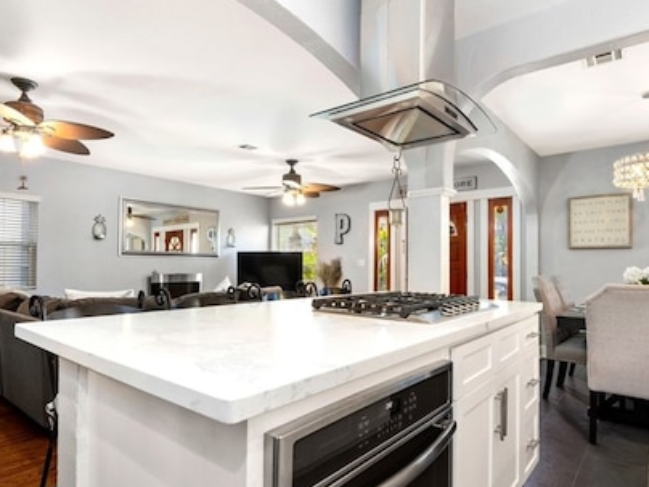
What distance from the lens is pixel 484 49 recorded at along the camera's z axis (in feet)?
8.05

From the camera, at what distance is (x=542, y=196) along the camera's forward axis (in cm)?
524

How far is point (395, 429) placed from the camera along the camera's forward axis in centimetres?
92

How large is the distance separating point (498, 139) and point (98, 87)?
3.50 m

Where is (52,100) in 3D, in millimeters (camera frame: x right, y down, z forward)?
(-2350, -1223, 3547)

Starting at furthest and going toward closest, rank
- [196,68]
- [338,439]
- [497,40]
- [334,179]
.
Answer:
1. [334,179]
2. [196,68]
3. [497,40]
4. [338,439]

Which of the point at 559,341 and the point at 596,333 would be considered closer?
the point at 596,333

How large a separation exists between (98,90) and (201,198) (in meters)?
3.75

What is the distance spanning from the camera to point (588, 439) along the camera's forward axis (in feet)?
8.51

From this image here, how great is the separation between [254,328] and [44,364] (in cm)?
189

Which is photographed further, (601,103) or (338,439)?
(601,103)

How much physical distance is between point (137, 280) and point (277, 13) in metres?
5.41

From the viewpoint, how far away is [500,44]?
2.39 metres

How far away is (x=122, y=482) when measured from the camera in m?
0.86

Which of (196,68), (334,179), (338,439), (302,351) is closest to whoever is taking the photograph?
(338,439)

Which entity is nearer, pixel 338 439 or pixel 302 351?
pixel 338 439

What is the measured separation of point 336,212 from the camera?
746 cm

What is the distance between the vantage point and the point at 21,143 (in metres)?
3.05

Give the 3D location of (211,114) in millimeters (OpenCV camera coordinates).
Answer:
(-1056, -1180, 3856)

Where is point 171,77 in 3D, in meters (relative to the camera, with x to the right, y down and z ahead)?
(-1.15, -1.23, 3.12)

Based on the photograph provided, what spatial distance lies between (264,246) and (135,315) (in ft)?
22.0

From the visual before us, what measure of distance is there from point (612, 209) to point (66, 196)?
21.9 feet

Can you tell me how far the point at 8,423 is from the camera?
9.00 ft
